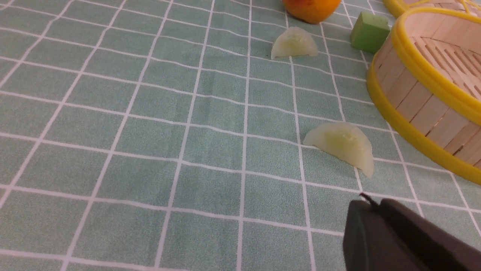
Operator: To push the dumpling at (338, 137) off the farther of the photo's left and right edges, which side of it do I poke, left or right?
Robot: Right.
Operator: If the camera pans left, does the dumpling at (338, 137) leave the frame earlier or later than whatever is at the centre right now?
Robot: Earlier.
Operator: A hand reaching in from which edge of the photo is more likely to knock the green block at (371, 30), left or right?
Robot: Right.
